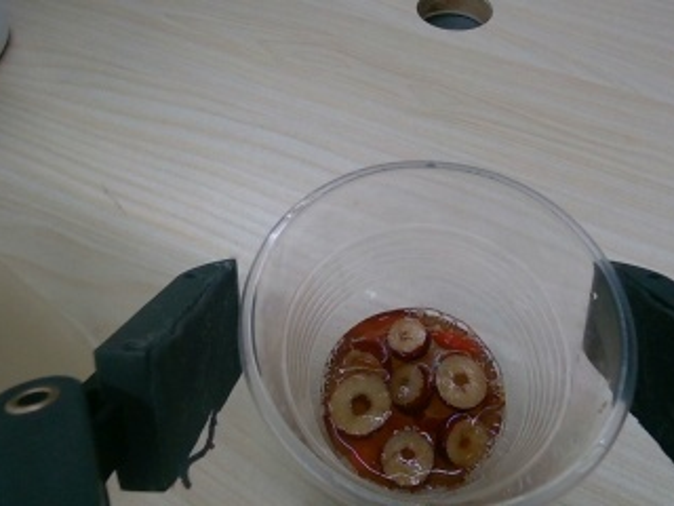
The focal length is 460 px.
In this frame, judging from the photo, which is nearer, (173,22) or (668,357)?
(668,357)

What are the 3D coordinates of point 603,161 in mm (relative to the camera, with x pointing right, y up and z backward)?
(132, 45, -216)

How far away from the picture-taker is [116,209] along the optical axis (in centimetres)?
22.0

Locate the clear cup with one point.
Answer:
(437, 340)

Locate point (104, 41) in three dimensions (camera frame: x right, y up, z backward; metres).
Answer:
(-0.143, 0.131, -0.292)

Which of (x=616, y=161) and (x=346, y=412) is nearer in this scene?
(x=346, y=412)

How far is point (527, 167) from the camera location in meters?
0.216

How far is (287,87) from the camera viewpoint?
0.848 feet

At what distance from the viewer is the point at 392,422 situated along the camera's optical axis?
0.129 meters

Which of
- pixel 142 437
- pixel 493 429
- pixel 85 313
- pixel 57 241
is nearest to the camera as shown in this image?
pixel 142 437

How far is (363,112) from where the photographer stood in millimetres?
244

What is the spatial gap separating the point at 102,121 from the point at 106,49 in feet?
0.214

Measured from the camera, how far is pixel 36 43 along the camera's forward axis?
0.295m

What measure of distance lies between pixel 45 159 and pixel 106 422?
223mm

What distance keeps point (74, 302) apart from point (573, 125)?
0.818 feet

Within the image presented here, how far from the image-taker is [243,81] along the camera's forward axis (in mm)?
264

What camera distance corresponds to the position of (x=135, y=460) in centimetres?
6.8

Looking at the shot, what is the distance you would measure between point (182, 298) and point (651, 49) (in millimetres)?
308
